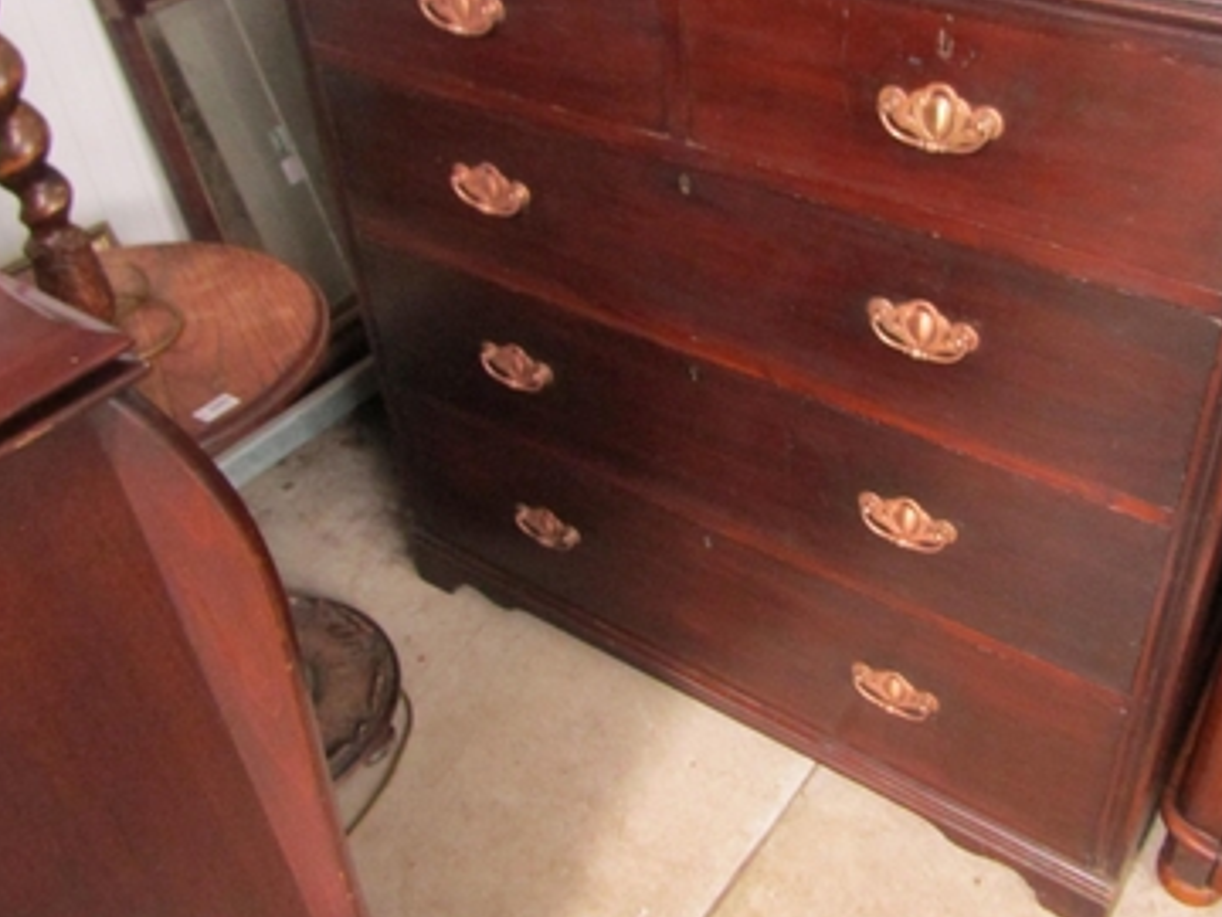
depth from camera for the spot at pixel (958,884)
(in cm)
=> approx. 193 centimeters
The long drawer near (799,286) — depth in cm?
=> approx. 158 centimeters
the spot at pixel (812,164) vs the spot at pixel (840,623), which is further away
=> the spot at pixel (840,623)
